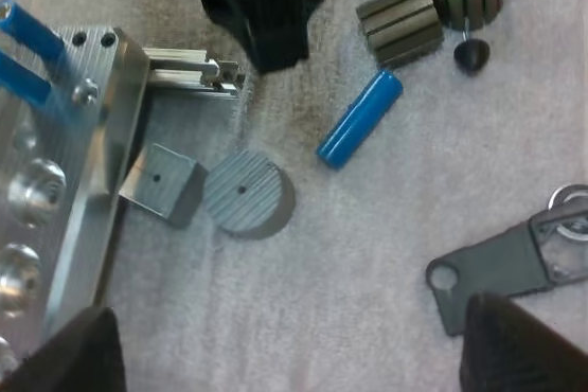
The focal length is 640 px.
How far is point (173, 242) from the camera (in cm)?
41.5
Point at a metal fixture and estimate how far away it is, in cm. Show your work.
Pixel: (401, 21)
Opposite edges: (367, 41), (435, 10)
Size in pixels = √((435 − 367)² + (41 − 10)²) = 75 px
Physical size ≈ 4.1 cm
Distance from the camera = focal length × physical size ÷ size in pixels = 640 × 4.1 ÷ 75 = 35.0 cm
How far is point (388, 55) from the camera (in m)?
0.383
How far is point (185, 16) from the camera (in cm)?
46.9
